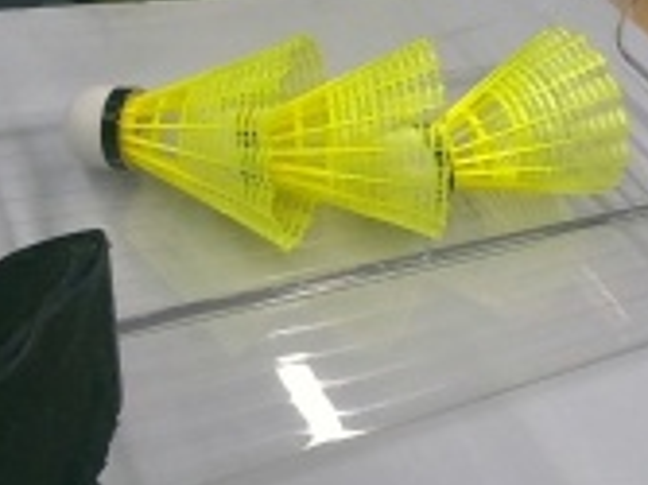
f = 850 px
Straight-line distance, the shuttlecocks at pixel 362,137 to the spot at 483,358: 7.5cm.
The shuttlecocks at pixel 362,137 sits 25.5cm from the camera.
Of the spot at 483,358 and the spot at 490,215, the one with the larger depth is the spot at 490,215.
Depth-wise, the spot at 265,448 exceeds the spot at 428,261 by 5.3cm.
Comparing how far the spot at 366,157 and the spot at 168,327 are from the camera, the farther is the spot at 366,157.
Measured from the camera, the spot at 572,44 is 28.1cm away.
